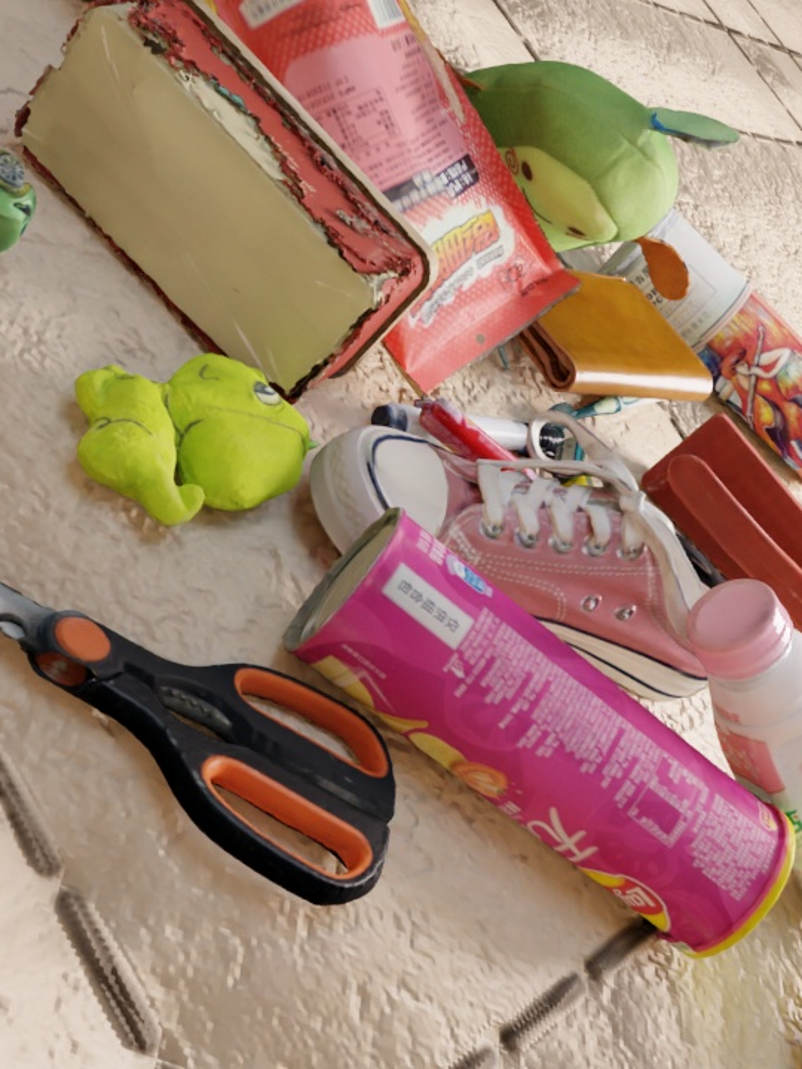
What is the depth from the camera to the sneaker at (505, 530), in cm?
61.5
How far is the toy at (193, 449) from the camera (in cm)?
53.3
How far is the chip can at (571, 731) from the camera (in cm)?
54.0
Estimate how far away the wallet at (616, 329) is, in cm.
81.0
